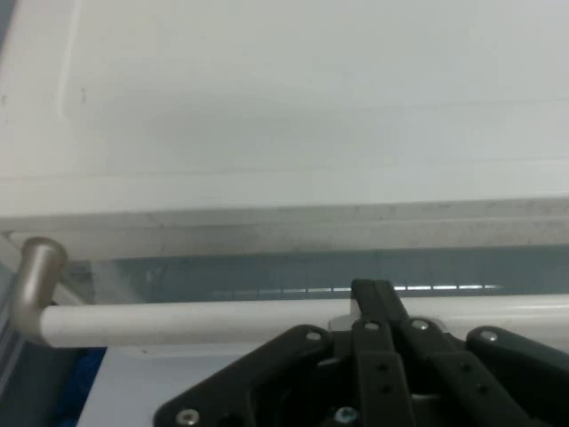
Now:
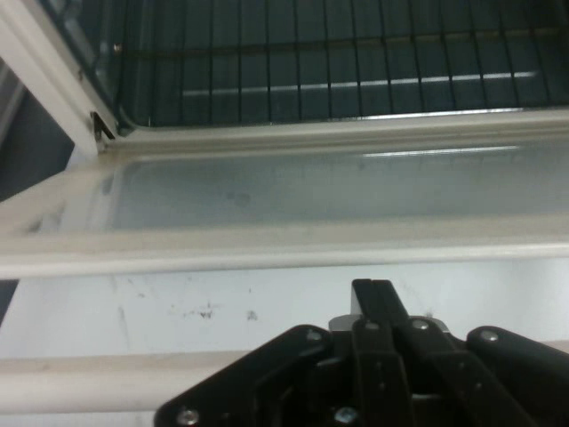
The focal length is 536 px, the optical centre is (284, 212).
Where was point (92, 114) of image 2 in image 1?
hidden
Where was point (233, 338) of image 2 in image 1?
out of view
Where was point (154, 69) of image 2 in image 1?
[187, 279]
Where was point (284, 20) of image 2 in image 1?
hidden
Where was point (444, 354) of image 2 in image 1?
on the gripper
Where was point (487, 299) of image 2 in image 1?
out of view
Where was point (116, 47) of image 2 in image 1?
[158, 272]
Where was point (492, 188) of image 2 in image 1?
hidden
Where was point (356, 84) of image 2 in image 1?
hidden
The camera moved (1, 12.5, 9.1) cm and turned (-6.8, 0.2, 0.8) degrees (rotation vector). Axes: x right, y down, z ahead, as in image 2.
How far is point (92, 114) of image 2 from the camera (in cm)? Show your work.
Match in image 1: hidden, so can't triangulate
Depth by eye ≈ 38.7 cm
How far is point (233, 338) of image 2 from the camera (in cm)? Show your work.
Match in image 1: out of view, so can't triangulate
Depth by eye ≈ 39.3 cm
